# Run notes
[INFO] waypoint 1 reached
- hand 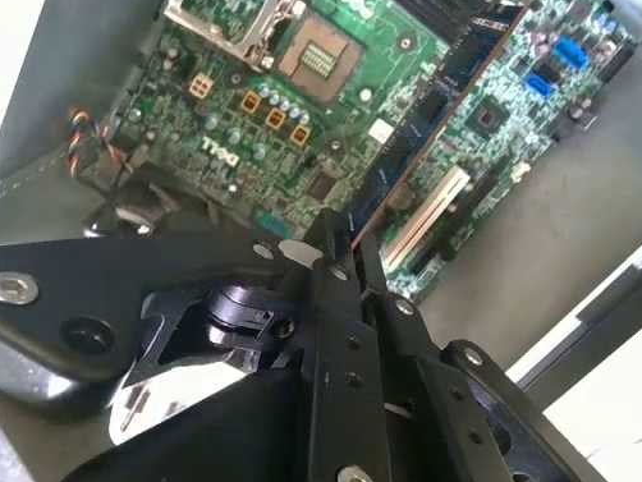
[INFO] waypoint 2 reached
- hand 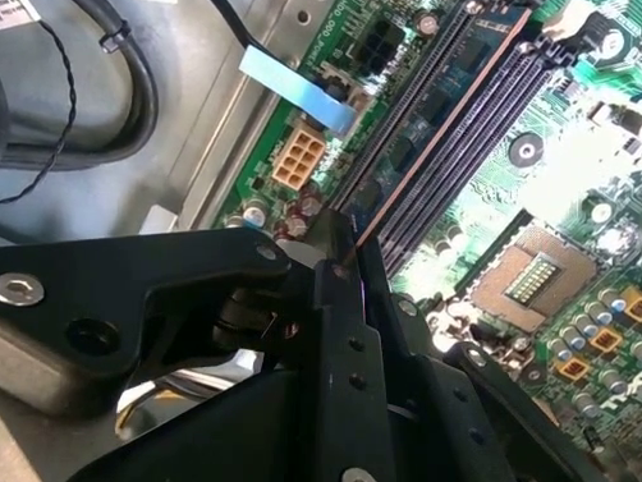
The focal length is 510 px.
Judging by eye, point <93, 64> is 0.170 meters from the camera.
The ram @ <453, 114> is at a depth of 0.160 meters.
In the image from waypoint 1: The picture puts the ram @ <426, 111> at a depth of 0.146 meters.
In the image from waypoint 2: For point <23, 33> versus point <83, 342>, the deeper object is point <23, 33>.
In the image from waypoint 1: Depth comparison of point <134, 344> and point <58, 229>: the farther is point <58, 229>.
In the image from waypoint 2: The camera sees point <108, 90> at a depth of 0.175 meters.
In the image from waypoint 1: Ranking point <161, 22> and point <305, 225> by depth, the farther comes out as point <305, 225>.
